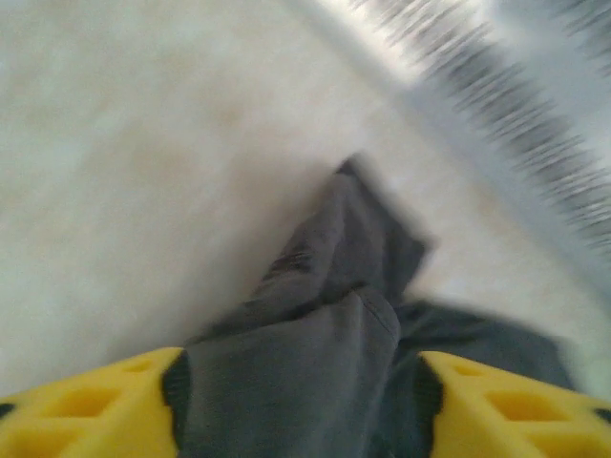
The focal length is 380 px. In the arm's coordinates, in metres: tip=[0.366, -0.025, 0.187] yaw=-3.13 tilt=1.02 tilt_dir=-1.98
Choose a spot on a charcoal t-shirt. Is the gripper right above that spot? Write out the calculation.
Charcoal t-shirt: pixel (334, 277)
Going straight down, the gripper lands at: (143, 389)
Gap right in the image: about 0.118 m
Gap up in the image: about 0.082 m
Image right, in the arm's axes = (cos(yaw), sin(yaw)) = (cos(-3.13), sin(-3.13)) = (-1.000, -0.012)
Image up, in the arm's axes = (-sin(yaw), cos(yaw)) = (0.012, -1.000)
Move = gap right * image right + gap up * image up = 0.118 * (-1.000, -0.012) + 0.082 * (0.012, -1.000) = (-0.117, -0.083) m
New position = tip + move = (0.366, -0.025) + (-0.117, -0.083) = (0.249, -0.108) m
Distance to move = sqrt((-0.117)^2 + (-0.083)^2) = 0.143 m
Lined up (within 0.02 m)? 0.143 >= 0.02, so no
